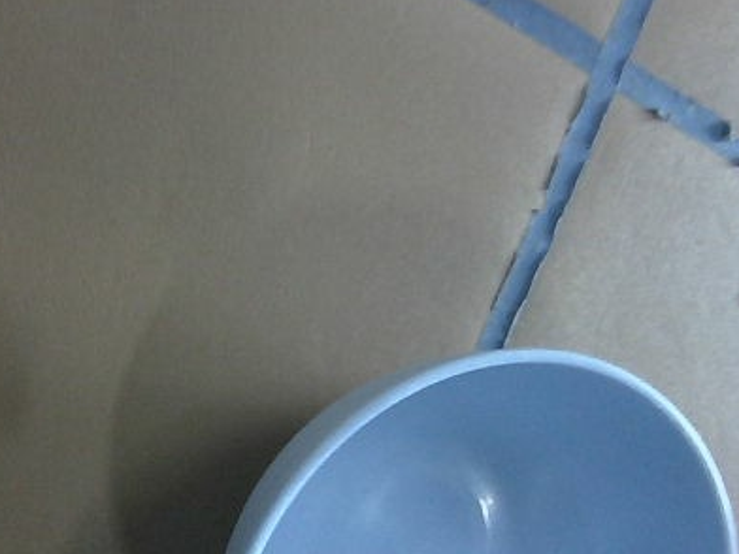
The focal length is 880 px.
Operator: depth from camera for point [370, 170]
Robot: 23.8 cm
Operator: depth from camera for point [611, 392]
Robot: 21.1 cm
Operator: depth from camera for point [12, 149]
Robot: 20.2 cm
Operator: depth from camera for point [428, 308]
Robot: 24.8 cm
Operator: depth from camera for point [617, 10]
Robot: 26.4 cm
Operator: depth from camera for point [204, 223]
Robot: 22.1 cm
